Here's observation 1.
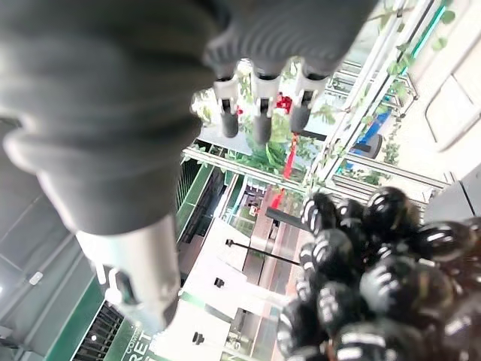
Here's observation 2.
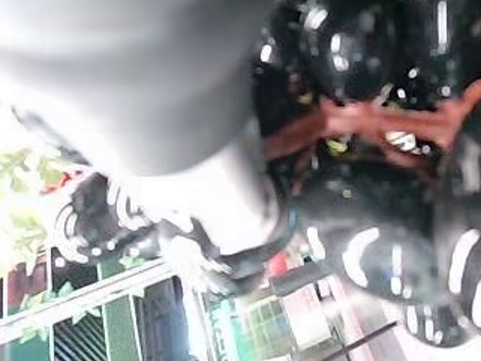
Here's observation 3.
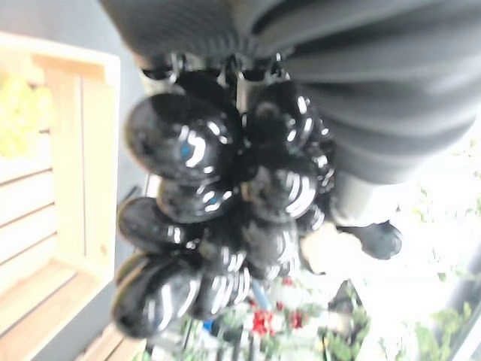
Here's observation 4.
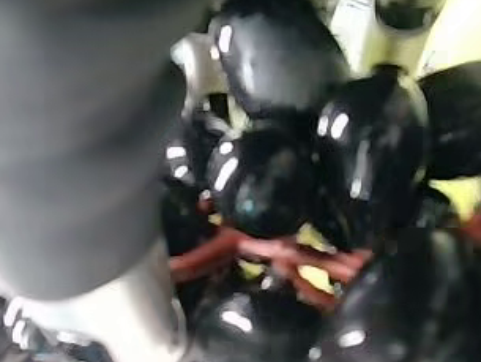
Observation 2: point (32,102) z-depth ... 7 centimetres
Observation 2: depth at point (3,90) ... 7 centimetres
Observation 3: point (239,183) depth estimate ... 8 centimetres
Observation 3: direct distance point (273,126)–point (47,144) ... 45 centimetres
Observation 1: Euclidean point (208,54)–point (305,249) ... 10 centimetres
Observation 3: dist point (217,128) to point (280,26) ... 3 centimetres
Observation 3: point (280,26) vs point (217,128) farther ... Point (217,128)
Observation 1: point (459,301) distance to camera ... 8 centimetres
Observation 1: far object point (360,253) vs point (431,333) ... Point (360,253)
